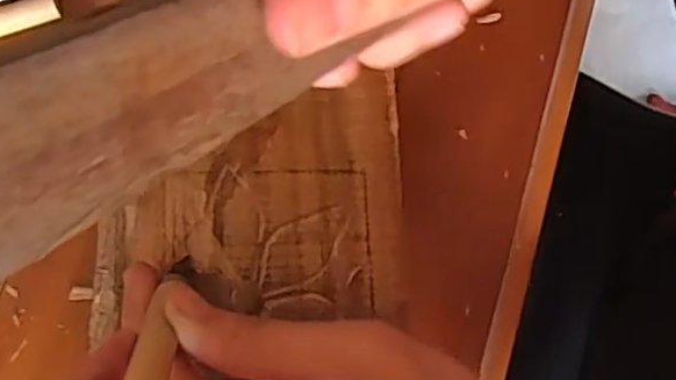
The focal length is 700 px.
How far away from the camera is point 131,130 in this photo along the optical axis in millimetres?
106

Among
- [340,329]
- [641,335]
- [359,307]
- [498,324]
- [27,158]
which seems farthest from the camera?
[641,335]

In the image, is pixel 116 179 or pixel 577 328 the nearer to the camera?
pixel 116 179

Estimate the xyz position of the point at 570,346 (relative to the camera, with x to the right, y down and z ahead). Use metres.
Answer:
(0.122, 0.083, 0.373)

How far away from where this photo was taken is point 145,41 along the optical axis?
0.11m

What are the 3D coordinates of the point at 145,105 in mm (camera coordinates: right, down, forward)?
(-30, -13, 108)

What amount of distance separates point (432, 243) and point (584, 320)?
0.13 m

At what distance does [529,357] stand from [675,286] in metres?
0.08

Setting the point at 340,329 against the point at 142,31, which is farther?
the point at 340,329

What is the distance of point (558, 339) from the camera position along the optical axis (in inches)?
14.83

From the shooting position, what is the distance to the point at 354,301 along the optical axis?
247mm

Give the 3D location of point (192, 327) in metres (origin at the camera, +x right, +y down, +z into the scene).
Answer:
(-0.042, 0.039, 0.195)

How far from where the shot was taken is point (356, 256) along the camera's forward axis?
0.25 m

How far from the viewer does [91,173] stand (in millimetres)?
101

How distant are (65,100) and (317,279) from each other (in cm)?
16.2

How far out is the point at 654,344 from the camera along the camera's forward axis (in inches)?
14.15

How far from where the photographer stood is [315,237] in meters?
0.25

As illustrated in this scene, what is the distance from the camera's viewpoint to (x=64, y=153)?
0.319 feet

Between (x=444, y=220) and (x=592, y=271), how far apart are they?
5.09 inches

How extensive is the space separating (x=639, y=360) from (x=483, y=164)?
0.14 m

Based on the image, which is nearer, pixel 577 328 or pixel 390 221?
pixel 390 221

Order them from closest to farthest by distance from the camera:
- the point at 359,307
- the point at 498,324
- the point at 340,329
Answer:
1. the point at 340,329
2. the point at 359,307
3. the point at 498,324
